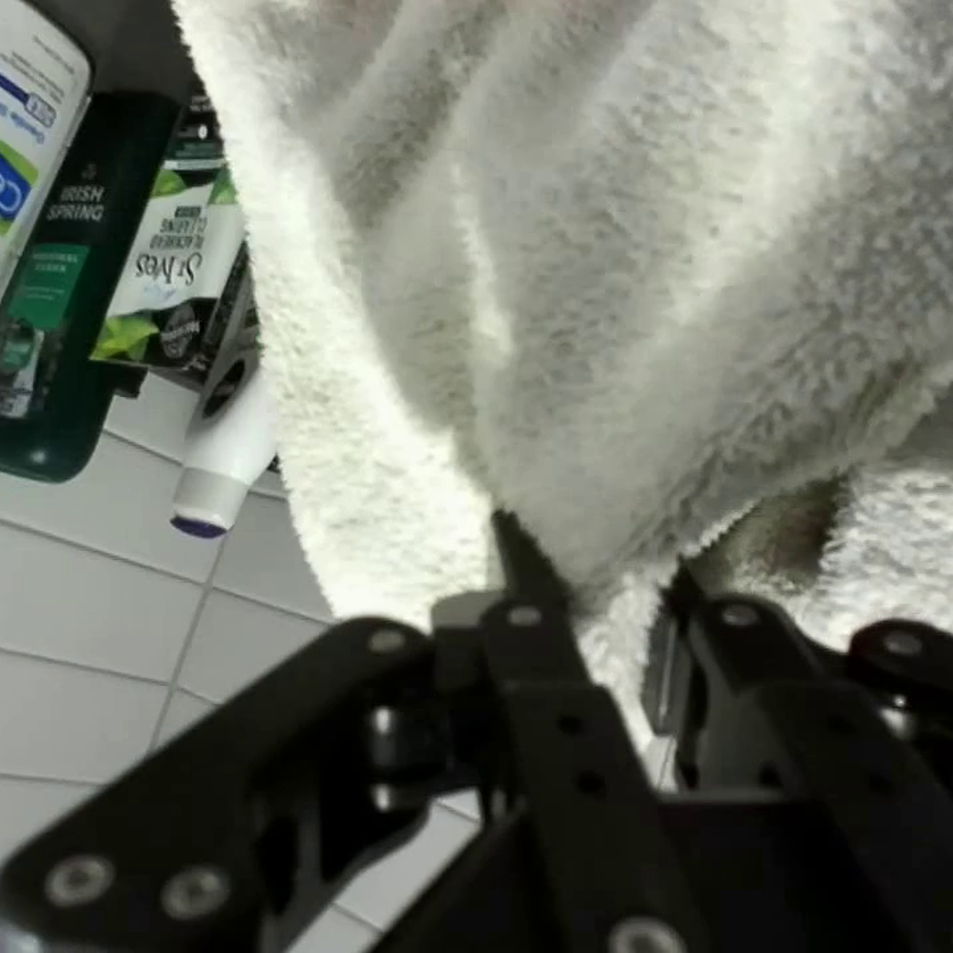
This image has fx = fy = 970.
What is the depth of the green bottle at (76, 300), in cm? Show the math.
Actual span ≈ 22.6 cm
Edge pixels: (7, 473), (159, 93)
Span in the image = √((159 − 7)² + (473 − 93)²) = 409 px
Distance from the camera = focal length × actual span ÷ span in the image = 970 × 22.6 ÷ 409 = 53.6 cm
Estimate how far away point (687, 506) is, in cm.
13.8
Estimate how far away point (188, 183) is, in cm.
43.6
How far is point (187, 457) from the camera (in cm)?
52.6
